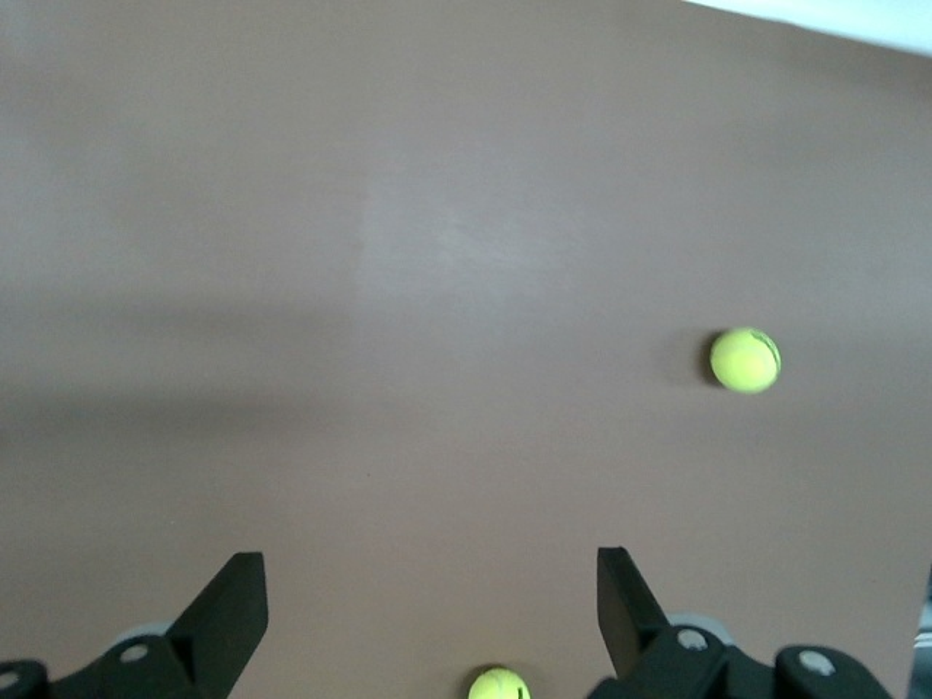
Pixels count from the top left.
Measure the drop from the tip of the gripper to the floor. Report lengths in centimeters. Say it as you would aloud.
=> forty centimetres
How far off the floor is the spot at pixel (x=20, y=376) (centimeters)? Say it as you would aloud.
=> zero centimetres
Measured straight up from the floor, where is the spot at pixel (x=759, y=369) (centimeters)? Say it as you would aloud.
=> six centimetres
